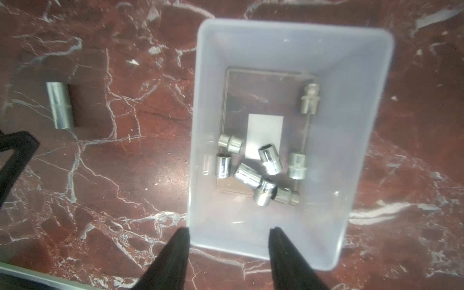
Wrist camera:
Do you know how far the fingertips are from the storage box at <361, 149>? Answer in a sentence. The storage box at <361, 149> is located 9.4 cm from the end effector's fingertips.
